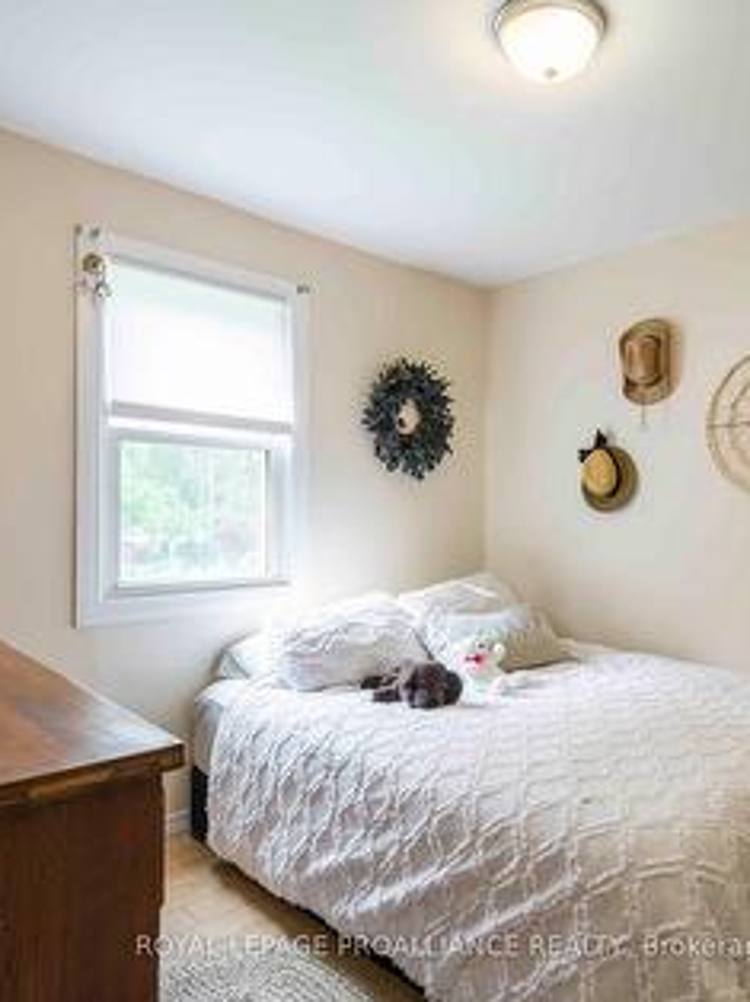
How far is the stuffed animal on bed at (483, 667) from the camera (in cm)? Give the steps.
Endpoints: (484, 643), (484, 692)
Physical size ~ 16.8 cm
Size in the image = 692 - 643 = 49 px
Focal length ~ 720 px
Depth = focal length * physical size / size in the image = 720 * 16.8 / 49 = 246.9 cm
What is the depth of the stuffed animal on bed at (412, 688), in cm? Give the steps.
Endpoints: (361, 689), (461, 677)
Physical size ~ 31.6 cm
Size in the image = sqrt((461 - 361)**2 + (689 - 677)**2) = 101 px
Depth = focal length * physical size / size in the image = 720 * 31.6 / 101 = 225.3 cm
